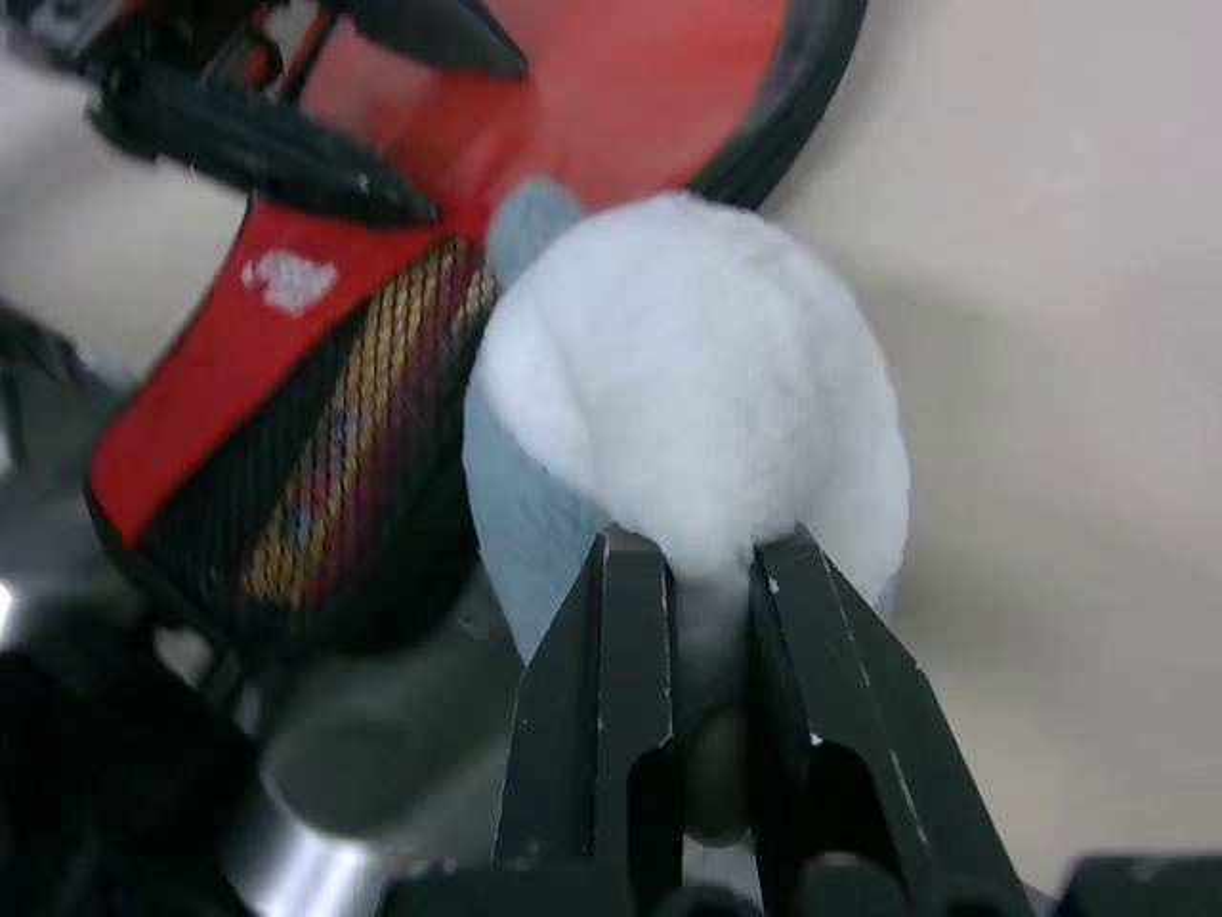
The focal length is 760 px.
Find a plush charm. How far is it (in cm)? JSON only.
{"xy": [680, 383], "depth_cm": 8.6}
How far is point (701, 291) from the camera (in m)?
0.091
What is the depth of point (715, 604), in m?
0.077
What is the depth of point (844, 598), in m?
0.072
